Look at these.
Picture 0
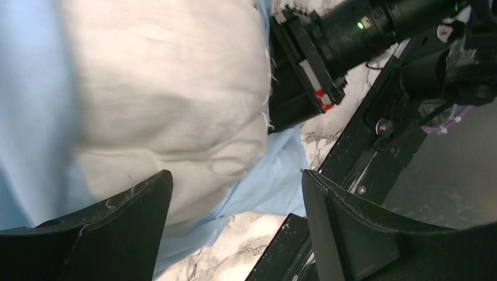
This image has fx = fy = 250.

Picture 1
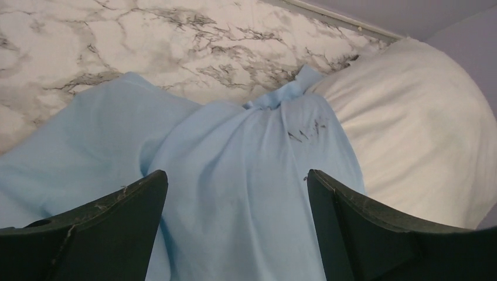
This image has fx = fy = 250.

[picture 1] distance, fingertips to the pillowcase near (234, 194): 8.7 centimeters
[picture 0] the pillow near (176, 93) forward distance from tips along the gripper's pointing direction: 2.3 centimeters
